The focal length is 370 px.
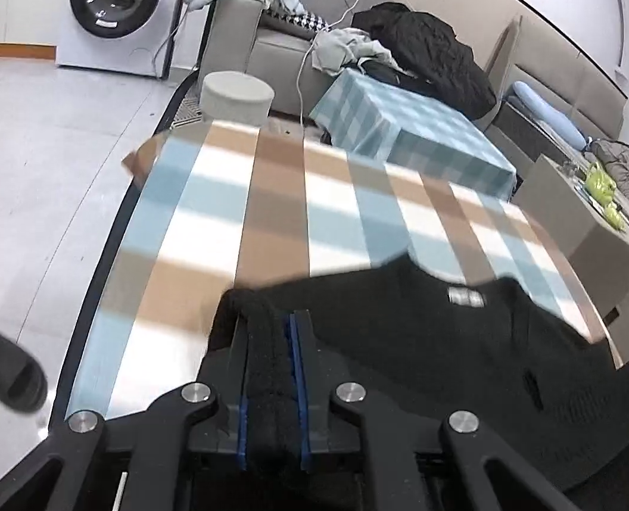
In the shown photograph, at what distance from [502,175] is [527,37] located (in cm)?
207.3

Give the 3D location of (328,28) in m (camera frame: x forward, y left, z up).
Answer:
(1.707, -0.105, 1.214)

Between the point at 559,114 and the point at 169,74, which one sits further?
the point at 559,114

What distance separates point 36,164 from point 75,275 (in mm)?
572

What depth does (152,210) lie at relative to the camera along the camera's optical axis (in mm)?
346

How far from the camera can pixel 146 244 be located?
1.031ft

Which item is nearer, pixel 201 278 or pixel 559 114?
pixel 201 278

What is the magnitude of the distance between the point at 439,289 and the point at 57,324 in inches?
32.01

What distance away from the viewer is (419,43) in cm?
171.2

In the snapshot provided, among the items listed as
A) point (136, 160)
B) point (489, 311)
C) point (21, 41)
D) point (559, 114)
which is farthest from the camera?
point (559, 114)

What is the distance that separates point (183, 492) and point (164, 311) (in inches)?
9.47

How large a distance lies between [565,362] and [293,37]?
1.886 meters

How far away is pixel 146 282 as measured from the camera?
287 millimetres

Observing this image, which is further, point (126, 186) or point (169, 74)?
point (169, 74)

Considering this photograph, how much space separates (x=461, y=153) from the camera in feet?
4.123

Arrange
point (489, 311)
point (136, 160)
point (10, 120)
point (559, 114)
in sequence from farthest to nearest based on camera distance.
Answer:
point (559, 114) → point (10, 120) → point (136, 160) → point (489, 311)

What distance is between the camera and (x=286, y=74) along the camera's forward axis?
1676 millimetres

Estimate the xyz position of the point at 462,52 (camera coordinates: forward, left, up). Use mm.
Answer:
(1725, -873, 1117)

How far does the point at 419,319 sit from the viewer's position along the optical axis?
1.207 ft

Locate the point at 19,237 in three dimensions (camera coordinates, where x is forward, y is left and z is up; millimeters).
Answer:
(804, 839, 34)

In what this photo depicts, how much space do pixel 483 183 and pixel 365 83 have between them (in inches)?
26.23

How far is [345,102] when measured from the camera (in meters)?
1.513

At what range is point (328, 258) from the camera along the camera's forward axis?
398 millimetres
